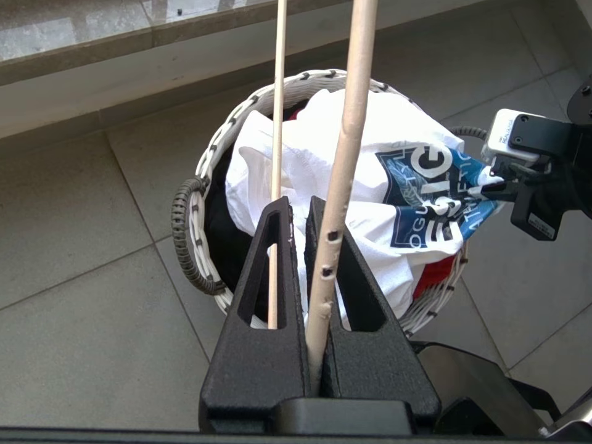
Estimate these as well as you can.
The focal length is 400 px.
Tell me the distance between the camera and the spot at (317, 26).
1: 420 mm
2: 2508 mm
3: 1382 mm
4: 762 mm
4
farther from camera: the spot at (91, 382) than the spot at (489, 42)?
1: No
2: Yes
1
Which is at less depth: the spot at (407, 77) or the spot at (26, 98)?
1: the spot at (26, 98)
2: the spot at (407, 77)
1
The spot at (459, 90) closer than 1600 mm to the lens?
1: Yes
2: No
1
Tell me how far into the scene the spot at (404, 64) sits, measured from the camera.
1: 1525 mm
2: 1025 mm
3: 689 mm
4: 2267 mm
2
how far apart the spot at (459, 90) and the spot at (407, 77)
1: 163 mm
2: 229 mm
1
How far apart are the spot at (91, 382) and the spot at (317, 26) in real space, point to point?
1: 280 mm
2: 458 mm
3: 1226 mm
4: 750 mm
4
